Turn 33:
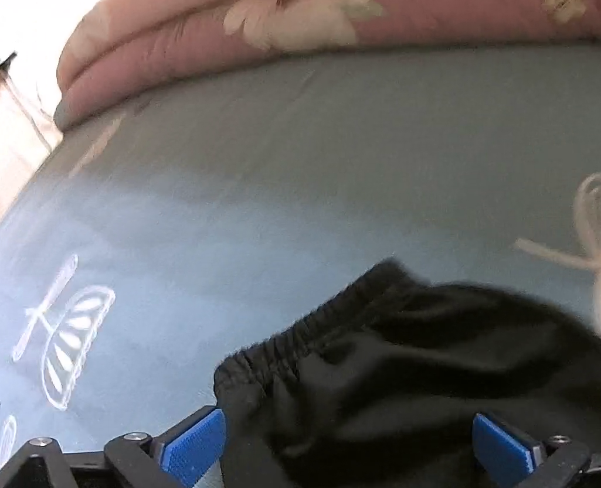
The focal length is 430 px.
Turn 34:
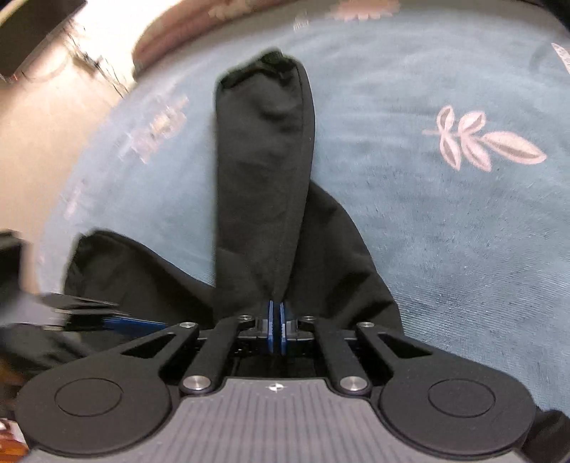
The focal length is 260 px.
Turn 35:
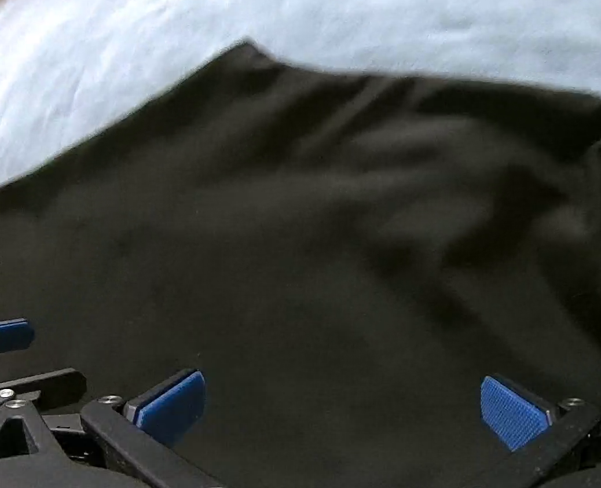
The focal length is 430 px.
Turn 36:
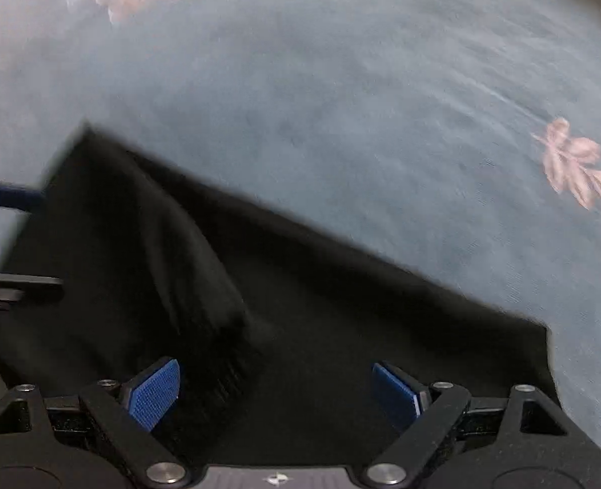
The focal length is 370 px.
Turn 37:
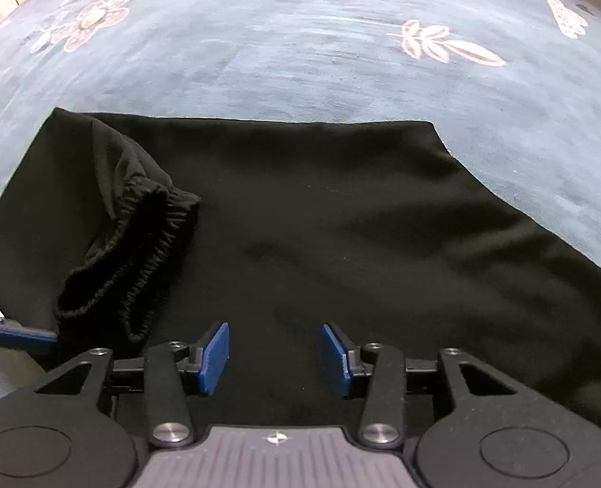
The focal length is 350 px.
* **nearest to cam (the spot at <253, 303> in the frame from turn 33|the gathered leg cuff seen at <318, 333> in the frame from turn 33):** the gathered leg cuff seen at <318, 333> in the frame from turn 33
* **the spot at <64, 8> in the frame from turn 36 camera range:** 38.8 cm
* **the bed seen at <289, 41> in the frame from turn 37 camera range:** 32.2 cm
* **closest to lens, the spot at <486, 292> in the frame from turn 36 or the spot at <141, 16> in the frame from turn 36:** the spot at <486, 292> in the frame from turn 36
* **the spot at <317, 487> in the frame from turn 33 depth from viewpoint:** 14.1 cm
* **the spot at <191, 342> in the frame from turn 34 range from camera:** 8.4 cm
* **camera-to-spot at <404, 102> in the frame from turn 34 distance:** 21.9 cm
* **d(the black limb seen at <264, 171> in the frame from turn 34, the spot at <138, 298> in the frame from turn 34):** 21.7 cm
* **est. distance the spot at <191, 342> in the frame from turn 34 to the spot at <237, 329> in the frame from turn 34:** 1.9 cm
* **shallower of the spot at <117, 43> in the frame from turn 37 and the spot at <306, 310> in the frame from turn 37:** the spot at <306, 310> in the frame from turn 37
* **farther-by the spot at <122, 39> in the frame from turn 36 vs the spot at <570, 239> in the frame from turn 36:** 10.8 cm
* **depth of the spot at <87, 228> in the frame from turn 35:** 28.8 cm
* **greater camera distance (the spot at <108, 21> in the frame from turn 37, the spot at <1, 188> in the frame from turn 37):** the spot at <108, 21> in the frame from turn 37
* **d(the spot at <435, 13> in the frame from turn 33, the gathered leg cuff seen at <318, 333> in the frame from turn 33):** 28.9 cm
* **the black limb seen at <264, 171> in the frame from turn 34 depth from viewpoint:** 25.3 cm
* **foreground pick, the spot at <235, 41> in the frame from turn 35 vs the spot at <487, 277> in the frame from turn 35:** the spot at <487, 277> in the frame from turn 35
